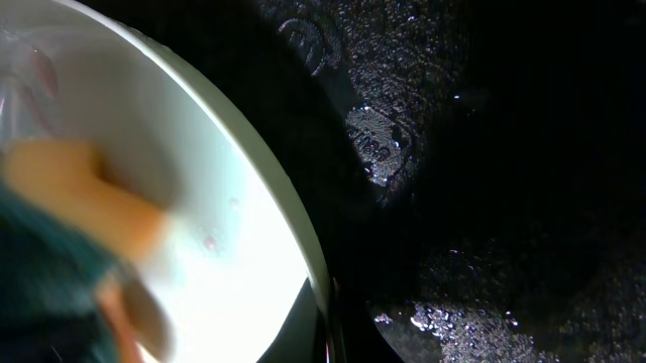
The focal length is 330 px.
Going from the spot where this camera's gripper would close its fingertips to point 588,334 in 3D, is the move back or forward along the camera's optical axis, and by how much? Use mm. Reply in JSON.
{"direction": "back", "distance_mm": 21}

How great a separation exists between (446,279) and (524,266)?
0.018 metres

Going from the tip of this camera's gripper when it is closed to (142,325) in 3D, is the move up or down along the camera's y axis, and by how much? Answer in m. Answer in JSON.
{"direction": "down", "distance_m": 0.028}

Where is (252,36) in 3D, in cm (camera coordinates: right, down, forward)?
(-1.7, -3.7, 8.5)

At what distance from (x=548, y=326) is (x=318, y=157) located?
0.227ft

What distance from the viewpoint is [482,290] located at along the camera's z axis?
0.081 meters

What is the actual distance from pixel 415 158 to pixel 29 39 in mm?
136

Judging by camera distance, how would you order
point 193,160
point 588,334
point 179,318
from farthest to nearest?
1. point 179,318
2. point 193,160
3. point 588,334

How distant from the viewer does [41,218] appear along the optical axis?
10.6 cm

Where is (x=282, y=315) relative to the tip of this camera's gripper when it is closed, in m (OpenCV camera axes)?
(-0.012, 0.010, 0.014)

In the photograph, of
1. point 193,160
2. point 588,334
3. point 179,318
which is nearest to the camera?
point 588,334

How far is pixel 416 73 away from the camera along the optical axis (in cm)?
7.1

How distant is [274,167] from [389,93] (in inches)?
1.52

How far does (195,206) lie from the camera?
4.39 inches

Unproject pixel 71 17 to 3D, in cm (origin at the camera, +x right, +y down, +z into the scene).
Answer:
(-7.9, -5.1, 10.3)

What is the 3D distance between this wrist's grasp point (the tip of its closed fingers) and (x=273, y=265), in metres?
0.020

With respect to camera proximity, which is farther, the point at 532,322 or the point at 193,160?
the point at 193,160

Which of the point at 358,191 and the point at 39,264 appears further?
the point at 39,264

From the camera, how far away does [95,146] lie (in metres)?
0.120

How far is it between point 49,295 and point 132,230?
0.036 metres

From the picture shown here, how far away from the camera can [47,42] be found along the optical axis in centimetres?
11.1

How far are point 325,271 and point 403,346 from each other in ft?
0.113

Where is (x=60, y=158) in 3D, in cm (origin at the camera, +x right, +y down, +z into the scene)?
(-8.9, -0.7, 11.1)

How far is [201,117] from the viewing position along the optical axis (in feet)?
0.319

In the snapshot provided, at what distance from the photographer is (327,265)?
0.098m

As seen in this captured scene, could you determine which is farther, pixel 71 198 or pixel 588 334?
pixel 71 198

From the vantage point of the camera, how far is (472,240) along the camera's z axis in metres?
0.078
